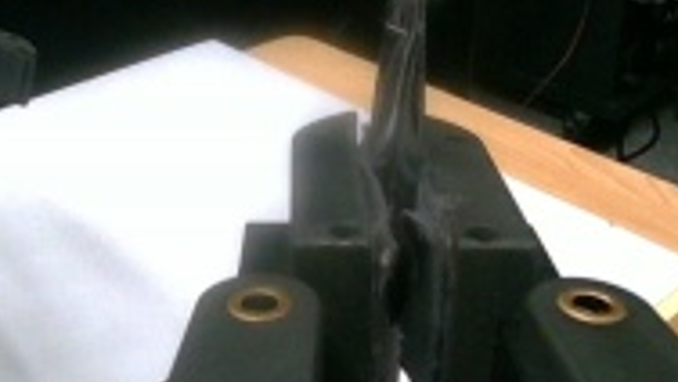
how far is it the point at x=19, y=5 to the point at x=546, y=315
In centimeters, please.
Around 126.1 centimeters
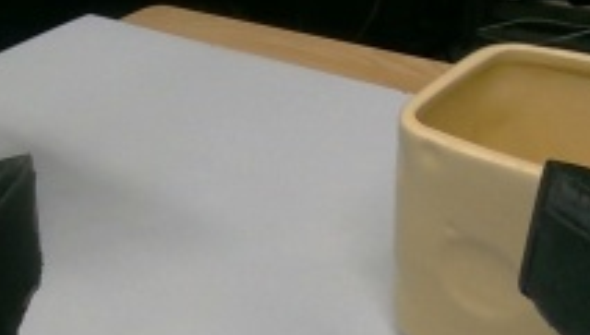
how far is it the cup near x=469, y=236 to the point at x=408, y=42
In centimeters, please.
Around 155.5 centimeters
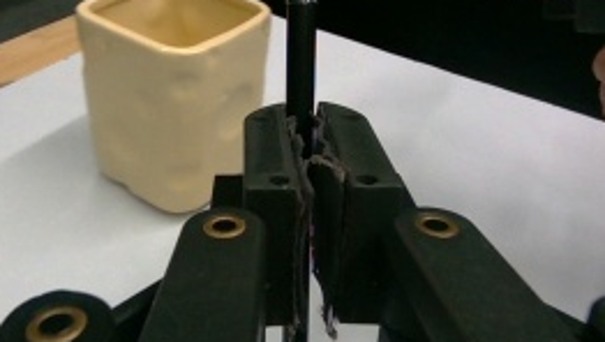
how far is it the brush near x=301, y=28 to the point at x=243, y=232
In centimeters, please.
Around 4.1 centimeters
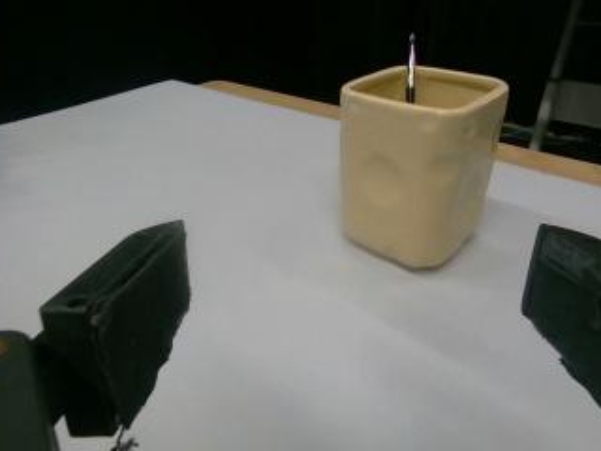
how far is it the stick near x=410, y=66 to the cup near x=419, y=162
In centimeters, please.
Around 9.4 centimeters
